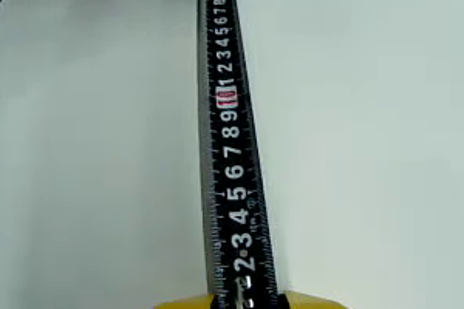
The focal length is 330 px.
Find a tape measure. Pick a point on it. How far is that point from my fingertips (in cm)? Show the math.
Where the fingertips would meet: at (248, 291), depth ~ 12.5 cm
Tape measure: at (238, 241), depth ~ 12.3 cm
Forward = object depth - fingertip depth = 12.3 - 12.5 = -0.2 cm
Right of the fingertips ~ -0.4 cm
Down from the fingertips ~ -2.3 cm
Total distance = sqrt(forward**2 + right**2 + down**2) = sqrt((-0.2)**2 + (-0.4)**2 + (-2.3)**2) = 2.3 cm
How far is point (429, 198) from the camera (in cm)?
14.7
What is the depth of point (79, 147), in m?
0.164
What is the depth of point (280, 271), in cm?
13.4
